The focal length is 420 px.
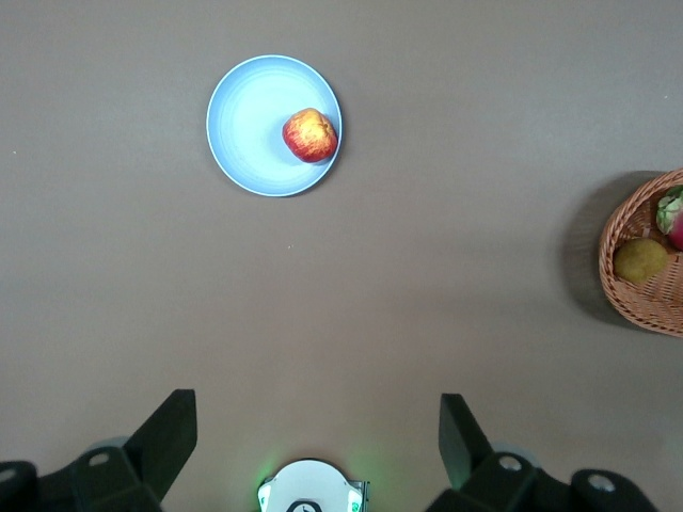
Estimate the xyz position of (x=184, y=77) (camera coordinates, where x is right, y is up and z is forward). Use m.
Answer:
(-0.240, 0.274, 0.613)

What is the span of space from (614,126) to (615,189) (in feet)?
0.308

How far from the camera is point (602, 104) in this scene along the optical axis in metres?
0.606

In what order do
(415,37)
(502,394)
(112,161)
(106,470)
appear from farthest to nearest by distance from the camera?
1. (502,394)
2. (112,161)
3. (415,37)
4. (106,470)

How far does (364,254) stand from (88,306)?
0.474m

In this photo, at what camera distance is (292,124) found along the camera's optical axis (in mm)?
555

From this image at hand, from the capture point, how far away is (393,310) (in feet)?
2.232

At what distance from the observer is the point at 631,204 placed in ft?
1.863

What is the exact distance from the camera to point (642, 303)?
24.88 inches

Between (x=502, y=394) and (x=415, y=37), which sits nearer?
(x=415, y=37)

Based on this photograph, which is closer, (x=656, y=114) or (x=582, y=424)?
(x=656, y=114)

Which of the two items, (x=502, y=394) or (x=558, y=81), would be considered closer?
(x=558, y=81)

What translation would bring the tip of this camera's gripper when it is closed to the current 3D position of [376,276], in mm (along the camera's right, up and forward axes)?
(61, 36, 505)

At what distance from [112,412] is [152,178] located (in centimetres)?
42.5

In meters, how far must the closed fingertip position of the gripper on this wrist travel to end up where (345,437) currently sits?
0.622

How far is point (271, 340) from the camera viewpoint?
697 mm

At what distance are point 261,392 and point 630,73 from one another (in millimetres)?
761

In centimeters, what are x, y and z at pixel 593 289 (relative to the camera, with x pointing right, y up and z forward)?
(40.4, -4.7, 66.6)

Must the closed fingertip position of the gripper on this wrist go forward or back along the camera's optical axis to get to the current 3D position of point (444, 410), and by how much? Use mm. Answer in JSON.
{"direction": "back", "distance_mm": 20}

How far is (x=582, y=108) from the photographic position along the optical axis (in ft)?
1.995

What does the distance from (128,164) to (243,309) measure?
0.291 m

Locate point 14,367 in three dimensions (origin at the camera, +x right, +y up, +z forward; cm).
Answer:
(-58.0, -18.8, 72.0)

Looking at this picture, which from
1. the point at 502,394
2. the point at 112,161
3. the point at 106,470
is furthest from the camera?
the point at 502,394

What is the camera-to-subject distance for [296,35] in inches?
23.51

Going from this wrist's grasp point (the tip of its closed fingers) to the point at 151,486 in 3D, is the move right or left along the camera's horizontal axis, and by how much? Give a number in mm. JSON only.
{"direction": "left", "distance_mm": 45}

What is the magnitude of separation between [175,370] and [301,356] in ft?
0.729

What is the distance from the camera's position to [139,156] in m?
0.638
